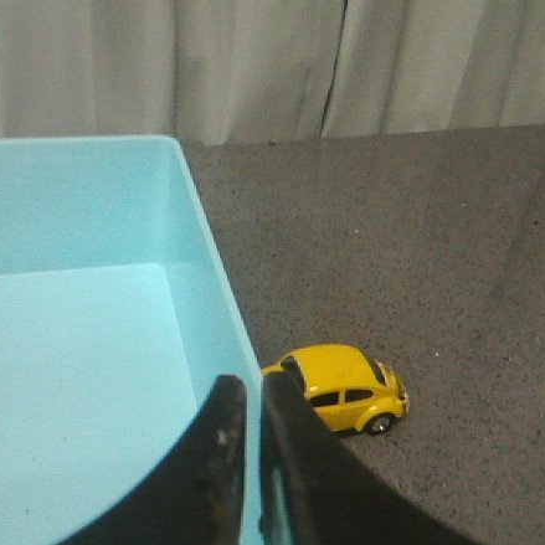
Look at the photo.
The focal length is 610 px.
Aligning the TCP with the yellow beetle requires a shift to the right.
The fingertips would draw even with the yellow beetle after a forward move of 0.20 m.
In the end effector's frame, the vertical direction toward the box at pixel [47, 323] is down.
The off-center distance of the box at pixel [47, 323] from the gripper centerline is 0.13 m left.
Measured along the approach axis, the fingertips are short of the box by 0.28 m.
